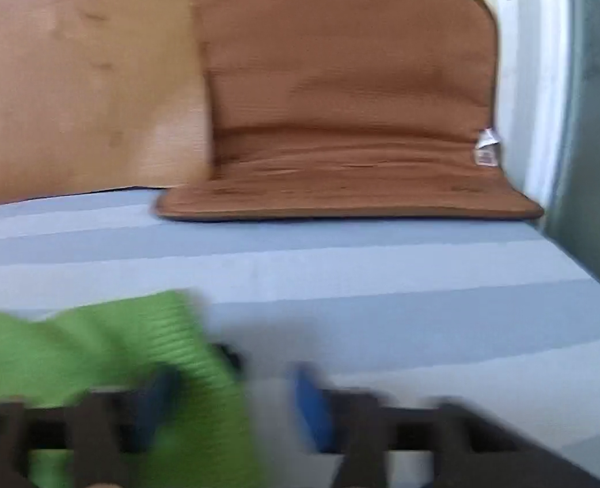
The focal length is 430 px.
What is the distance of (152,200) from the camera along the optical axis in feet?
1.188

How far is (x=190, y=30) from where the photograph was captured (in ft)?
1.209

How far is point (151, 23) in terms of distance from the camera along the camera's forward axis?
14.28 inches

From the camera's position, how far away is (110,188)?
1.294ft

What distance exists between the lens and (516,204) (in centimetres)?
35.1

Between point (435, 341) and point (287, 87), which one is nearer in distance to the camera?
point (435, 341)

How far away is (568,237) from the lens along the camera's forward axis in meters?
0.354

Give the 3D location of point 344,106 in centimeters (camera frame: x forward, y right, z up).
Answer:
(40.0, 4.5, 13.1)

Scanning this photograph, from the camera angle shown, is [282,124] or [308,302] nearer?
[308,302]

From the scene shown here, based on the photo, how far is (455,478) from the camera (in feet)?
0.195

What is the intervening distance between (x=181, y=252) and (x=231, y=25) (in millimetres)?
242

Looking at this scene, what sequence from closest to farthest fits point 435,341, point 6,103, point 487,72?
point 435,341, point 6,103, point 487,72

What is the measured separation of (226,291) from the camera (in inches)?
8.93

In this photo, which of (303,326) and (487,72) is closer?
(303,326)

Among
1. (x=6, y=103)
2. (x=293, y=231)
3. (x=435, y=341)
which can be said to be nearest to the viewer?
(x=435, y=341)

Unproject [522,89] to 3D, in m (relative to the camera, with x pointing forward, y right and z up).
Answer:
(0.415, 0.252, 0.175)

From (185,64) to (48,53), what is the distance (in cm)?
14.7

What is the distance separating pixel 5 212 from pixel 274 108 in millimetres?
286

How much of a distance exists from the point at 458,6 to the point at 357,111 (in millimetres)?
188

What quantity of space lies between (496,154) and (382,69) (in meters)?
0.157

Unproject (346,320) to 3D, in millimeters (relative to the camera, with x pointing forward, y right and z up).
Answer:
(209, 23, -37)

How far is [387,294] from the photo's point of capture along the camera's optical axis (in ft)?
0.754

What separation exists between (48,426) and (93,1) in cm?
42.5
